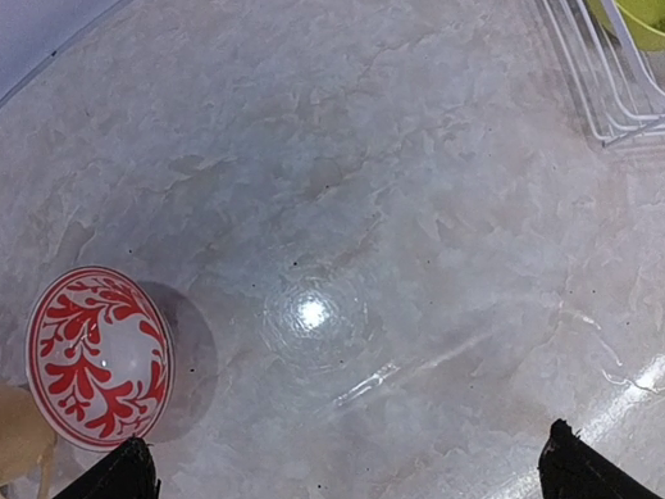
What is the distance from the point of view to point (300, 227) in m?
0.31

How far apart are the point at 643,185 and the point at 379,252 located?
21.0 cm

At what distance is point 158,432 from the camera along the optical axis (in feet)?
0.95

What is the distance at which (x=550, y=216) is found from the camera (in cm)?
28.8

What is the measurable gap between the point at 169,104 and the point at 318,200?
0.15 metres

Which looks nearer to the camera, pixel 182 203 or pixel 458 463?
pixel 458 463

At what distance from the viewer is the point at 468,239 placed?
0.958ft

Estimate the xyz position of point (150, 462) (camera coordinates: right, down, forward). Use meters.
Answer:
(-0.045, 0.053, 0.097)

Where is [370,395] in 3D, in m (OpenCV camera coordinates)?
(0.024, 0.094, 0.280)

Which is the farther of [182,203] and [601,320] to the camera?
[182,203]

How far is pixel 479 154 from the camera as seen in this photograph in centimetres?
30.2

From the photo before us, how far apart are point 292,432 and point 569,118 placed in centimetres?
30.0

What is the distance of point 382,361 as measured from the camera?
0.930 ft

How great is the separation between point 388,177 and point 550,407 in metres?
0.19

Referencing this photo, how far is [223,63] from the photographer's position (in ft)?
1.11

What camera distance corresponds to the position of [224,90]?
0.33 m

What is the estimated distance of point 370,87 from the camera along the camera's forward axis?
32.0 centimetres

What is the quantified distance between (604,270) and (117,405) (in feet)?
1.15

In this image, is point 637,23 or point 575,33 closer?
point 637,23

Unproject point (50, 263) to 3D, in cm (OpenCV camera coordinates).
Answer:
(-23.1, 1.3, 32.3)

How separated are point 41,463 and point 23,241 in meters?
0.19
